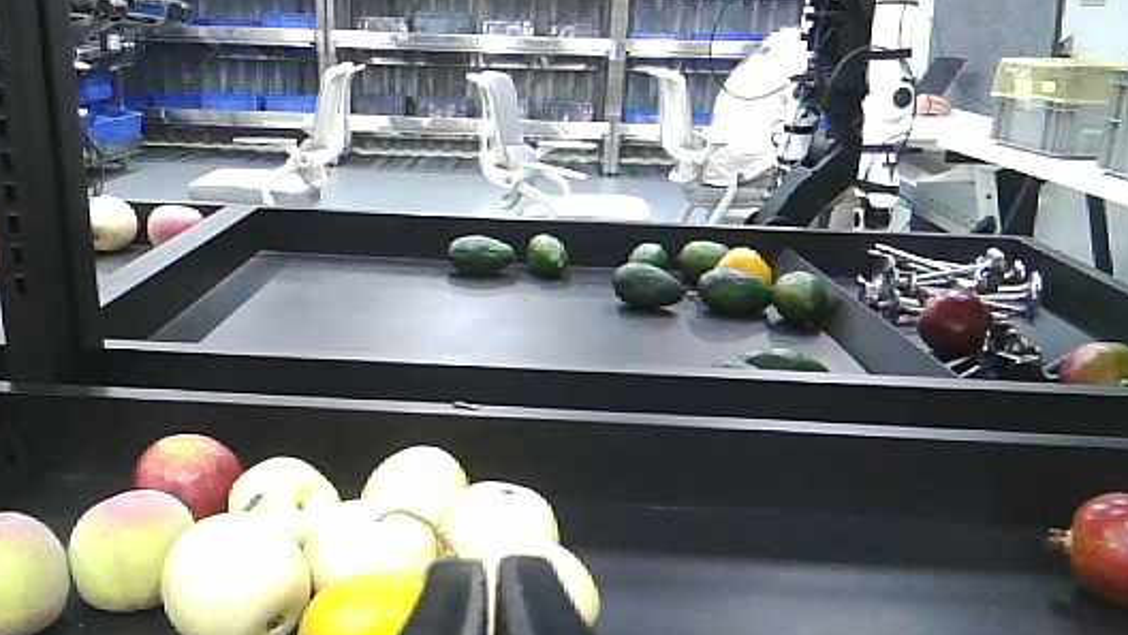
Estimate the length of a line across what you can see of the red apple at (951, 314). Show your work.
Actual size ~ 7.2 cm
Endpoints: (945, 294), (964, 352)
Size in the image = sqrt((964 - 945)**2 + (352 - 294)**2) = 61 px
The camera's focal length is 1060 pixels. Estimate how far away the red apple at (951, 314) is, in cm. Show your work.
Depth = focal length * actual size / size in the image = 1060 * 7.2 / 61 = 125.1 cm
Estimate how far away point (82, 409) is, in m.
0.853
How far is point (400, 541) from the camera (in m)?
0.647
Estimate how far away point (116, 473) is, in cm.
86.8
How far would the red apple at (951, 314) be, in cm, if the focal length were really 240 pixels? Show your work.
Depth = focal length * actual size / size in the image = 240 * 7.2 / 61 = 28.3 cm
